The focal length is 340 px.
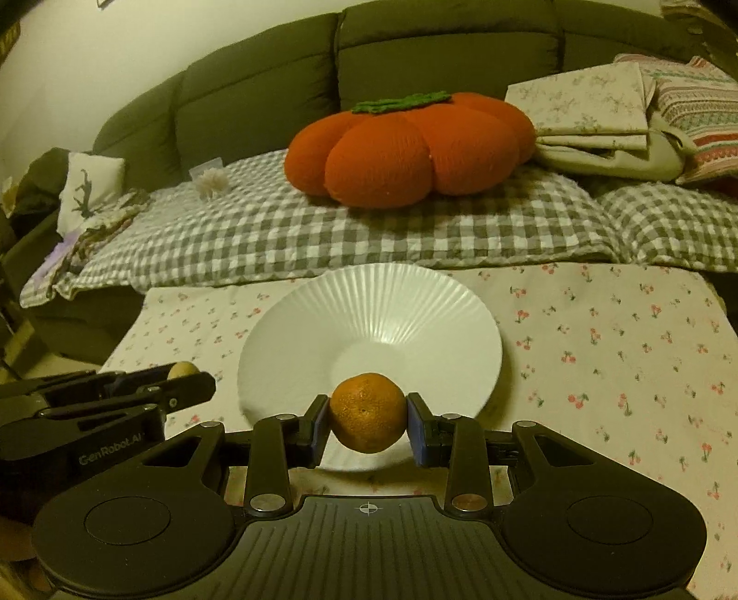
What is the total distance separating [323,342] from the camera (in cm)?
31.4

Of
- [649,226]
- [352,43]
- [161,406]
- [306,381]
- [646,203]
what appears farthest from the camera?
[352,43]

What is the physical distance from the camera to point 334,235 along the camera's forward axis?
0.410 meters

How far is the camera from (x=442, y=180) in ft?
1.159

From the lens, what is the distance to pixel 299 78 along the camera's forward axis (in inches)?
29.26

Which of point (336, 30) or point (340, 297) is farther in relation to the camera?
point (336, 30)

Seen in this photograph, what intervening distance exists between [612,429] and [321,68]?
968 millimetres

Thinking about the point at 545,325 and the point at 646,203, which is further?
the point at 646,203

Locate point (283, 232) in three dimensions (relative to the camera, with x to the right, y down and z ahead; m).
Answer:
(-0.114, -0.113, 0.430)

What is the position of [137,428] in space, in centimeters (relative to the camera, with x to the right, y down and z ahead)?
(-9.0, 4.2, 10.6)

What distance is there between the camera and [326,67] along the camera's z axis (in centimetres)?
73.3

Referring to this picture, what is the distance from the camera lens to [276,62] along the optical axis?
2.432ft

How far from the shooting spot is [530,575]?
0.121ft

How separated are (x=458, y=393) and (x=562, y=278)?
0.183 meters

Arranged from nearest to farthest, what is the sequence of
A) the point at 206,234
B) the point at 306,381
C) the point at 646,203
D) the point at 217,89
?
the point at 306,381, the point at 646,203, the point at 206,234, the point at 217,89

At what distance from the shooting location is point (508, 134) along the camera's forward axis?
0.336m

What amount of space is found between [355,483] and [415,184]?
0.299 metres

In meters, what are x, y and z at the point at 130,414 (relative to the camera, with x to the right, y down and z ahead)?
(-0.095, 0.038, 0.108)

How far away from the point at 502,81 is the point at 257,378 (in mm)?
798

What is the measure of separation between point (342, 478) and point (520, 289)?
0.804 feet

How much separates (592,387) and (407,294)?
18.8cm

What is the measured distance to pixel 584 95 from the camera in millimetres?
409

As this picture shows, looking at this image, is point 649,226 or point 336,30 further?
point 336,30
